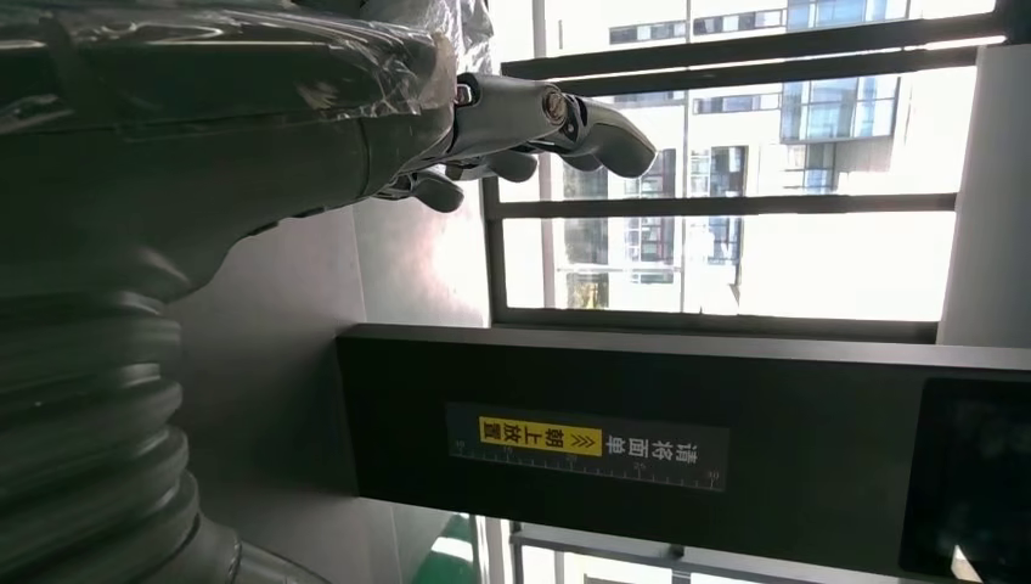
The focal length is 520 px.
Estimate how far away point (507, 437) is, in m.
0.38
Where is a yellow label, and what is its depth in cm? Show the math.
Position in the image: (585, 443)
Edge pixels: (479, 430), (602, 443)
Size in the image = √((602 − 479)² + (443 − 430)²) = 124 px
Actual size ≈ 9.1 cm
Depth = focal length × actual size ÷ size in the image = 520 × 9.1 ÷ 124 = 38.2 cm
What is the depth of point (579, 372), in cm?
35.7
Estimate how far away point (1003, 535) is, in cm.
30.1
